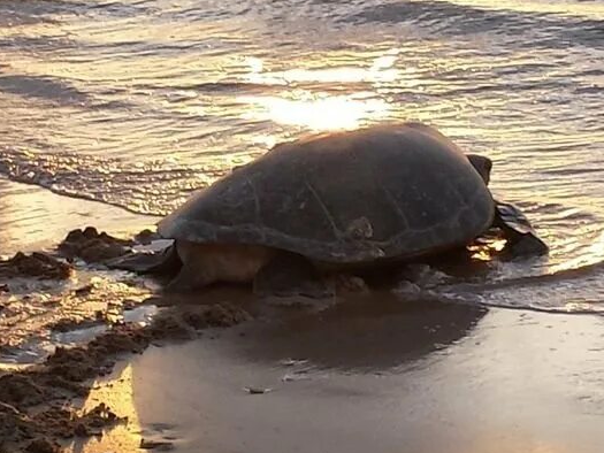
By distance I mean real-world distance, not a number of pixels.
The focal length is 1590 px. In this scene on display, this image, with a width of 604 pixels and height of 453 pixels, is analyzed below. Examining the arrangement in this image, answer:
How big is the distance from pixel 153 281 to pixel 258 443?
1.76 metres

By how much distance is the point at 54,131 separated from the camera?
8.97 meters

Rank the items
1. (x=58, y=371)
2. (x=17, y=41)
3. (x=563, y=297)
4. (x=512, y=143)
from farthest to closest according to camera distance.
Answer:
1. (x=17, y=41)
2. (x=512, y=143)
3. (x=563, y=297)
4. (x=58, y=371)

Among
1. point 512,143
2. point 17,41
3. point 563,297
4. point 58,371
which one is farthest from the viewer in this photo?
point 17,41

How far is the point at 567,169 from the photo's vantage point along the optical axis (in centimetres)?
809

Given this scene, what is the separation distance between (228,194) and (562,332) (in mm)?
1486

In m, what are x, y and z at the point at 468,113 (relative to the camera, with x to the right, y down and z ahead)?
(0.96, -0.65, 9.24)

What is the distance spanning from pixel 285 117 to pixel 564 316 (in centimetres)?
330

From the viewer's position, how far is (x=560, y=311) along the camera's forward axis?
6.18 meters

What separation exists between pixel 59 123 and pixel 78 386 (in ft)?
13.4

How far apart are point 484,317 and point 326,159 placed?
0.98m

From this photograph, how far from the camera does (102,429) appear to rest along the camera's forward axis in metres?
4.93

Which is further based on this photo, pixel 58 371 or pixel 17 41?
pixel 17 41

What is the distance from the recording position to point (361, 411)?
205 inches

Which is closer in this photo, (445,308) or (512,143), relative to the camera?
(445,308)

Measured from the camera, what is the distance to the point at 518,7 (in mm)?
11796

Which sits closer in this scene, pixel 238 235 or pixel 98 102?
pixel 238 235

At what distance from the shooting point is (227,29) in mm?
11850

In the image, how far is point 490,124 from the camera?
897cm

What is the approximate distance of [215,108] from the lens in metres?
9.33

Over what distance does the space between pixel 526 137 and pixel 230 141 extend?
1.61 m

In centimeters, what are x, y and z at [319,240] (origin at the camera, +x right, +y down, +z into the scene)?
(7, 6, 637)

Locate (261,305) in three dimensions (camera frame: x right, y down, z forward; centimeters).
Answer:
(-16, 31, 632)
